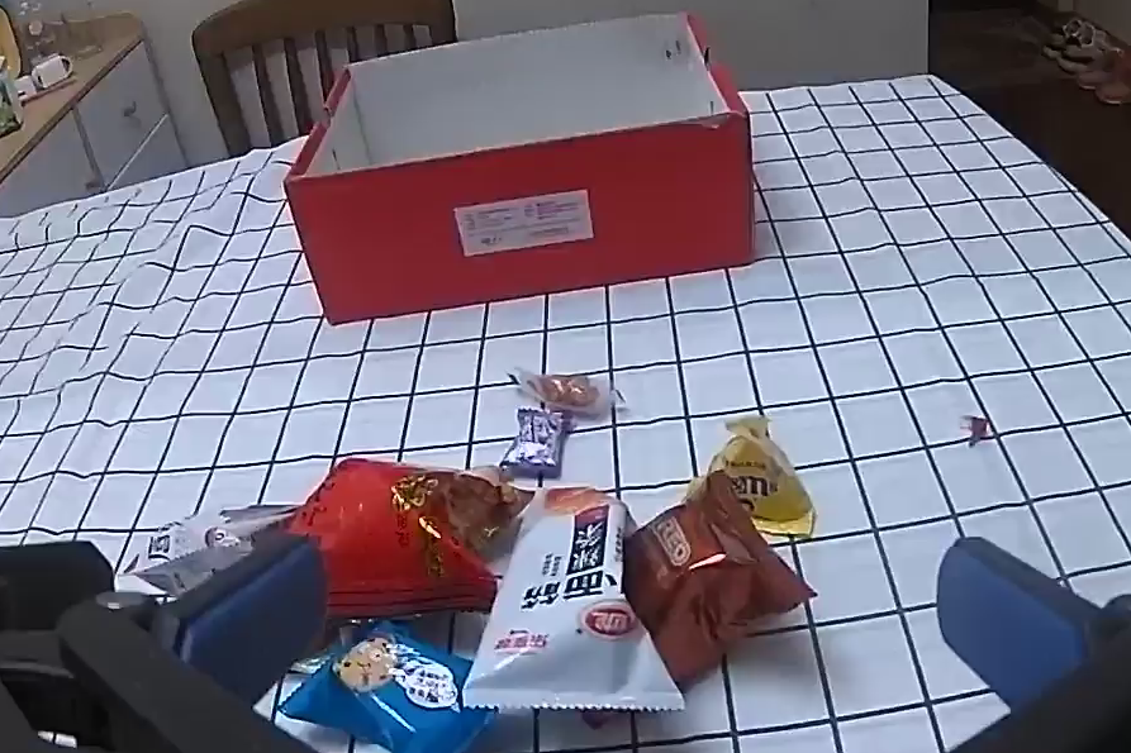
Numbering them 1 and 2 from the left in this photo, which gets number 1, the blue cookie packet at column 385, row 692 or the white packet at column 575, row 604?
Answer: the blue cookie packet
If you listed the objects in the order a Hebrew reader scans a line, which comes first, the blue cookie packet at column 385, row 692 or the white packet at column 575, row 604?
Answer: the white packet
